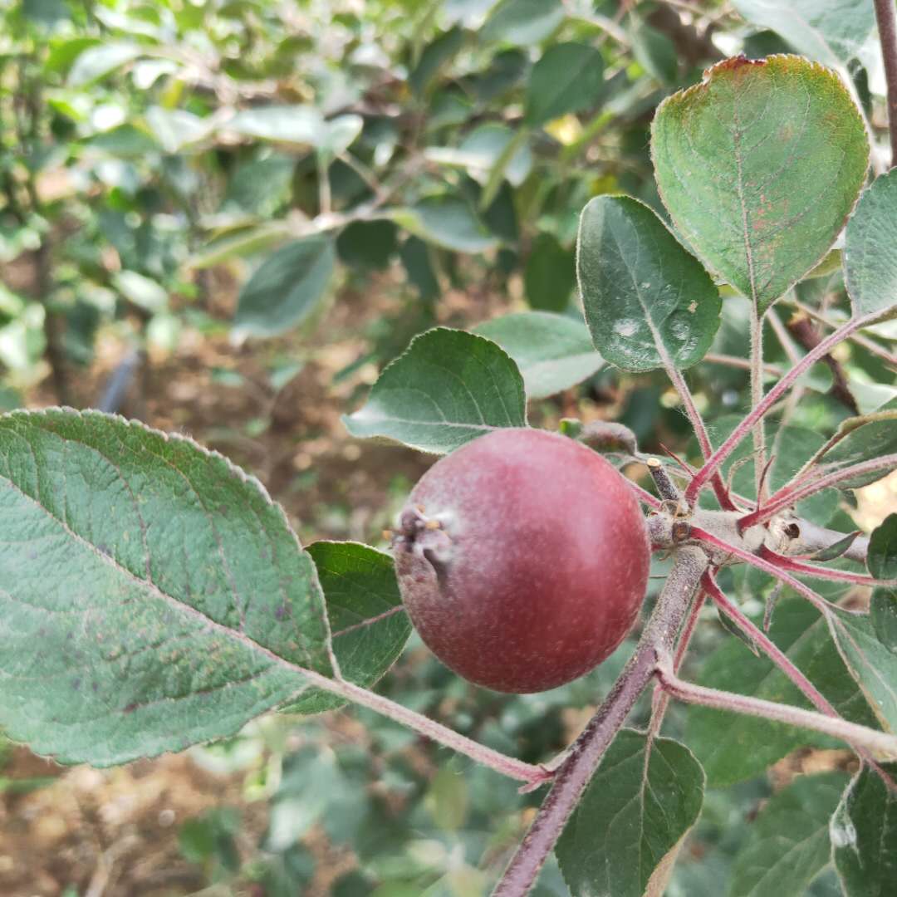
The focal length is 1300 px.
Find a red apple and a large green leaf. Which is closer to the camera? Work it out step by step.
Red apple: pixel (522, 560), depth ≈ 15.4 cm
Large green leaf: pixel (761, 169), depth ≈ 19.0 cm
Compare the depths: 15.4 < 19.0
Answer: red apple
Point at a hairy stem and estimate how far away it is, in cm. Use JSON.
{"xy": [430, 728], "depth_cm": 16.7}
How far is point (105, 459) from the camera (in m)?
0.171
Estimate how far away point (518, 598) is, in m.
0.154
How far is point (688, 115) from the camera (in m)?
0.189
